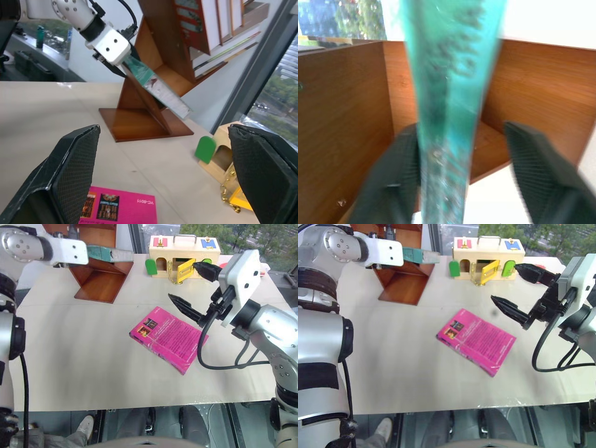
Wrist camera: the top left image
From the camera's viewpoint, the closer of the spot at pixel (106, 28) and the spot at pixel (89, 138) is the spot at pixel (89, 138).
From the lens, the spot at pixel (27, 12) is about 28.1 centimeters away.
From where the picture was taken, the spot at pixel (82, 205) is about 7.6 centimeters away.
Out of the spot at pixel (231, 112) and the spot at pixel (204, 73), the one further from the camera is the spot at pixel (231, 112).
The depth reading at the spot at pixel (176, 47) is 44.1 centimeters.
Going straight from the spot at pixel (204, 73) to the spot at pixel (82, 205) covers 47.4 centimeters.
